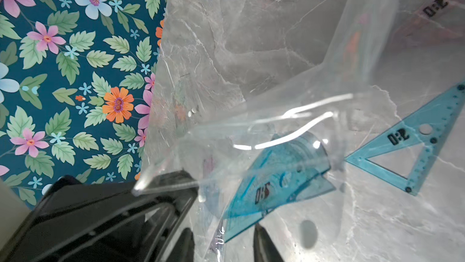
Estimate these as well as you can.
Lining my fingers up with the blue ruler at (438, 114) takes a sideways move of 20.6 centimetres to the right.
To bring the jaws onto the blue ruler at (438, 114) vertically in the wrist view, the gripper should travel 0.9 centimetres up.
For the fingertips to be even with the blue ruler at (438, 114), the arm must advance 11.2 centimetres.
